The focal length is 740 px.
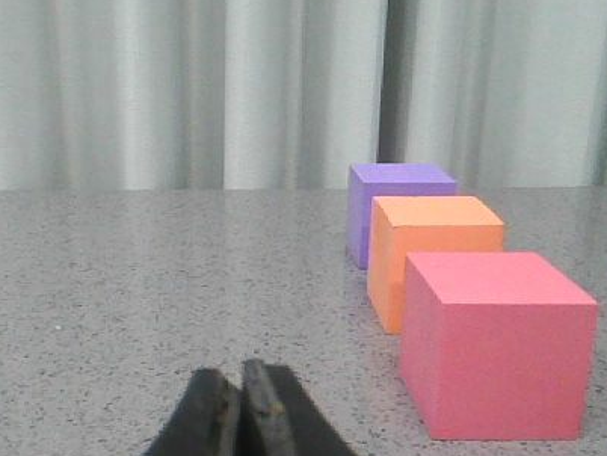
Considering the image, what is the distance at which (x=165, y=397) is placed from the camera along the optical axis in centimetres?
32.5

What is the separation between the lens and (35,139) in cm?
68.9

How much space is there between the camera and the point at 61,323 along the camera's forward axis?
39.5cm

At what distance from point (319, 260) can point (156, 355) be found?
6.88 inches

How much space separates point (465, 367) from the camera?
295 mm

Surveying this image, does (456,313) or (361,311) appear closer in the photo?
(456,313)

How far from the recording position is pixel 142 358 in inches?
14.13

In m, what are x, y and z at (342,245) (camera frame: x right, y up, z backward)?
(0.028, -0.013, -0.545)

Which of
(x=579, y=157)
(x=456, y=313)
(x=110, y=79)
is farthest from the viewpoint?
(x=579, y=157)

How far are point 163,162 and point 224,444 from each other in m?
0.63

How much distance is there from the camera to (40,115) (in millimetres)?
687

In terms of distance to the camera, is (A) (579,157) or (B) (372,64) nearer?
(B) (372,64)

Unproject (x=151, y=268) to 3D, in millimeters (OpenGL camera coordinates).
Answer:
(-100, -26, -483)

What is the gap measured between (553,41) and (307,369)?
0.50 m

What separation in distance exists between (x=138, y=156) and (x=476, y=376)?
46.7cm

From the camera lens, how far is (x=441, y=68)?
2.328ft

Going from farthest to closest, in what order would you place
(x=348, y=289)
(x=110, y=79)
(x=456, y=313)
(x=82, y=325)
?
(x=110, y=79) > (x=348, y=289) > (x=82, y=325) > (x=456, y=313)

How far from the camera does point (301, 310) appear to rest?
1.399 feet

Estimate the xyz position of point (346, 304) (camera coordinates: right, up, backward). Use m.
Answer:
(0.025, -0.045, -0.436)

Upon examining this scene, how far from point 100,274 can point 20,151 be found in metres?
0.27

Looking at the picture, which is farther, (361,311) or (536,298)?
(361,311)

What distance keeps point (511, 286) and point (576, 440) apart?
0.07 metres

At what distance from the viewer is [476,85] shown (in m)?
0.75
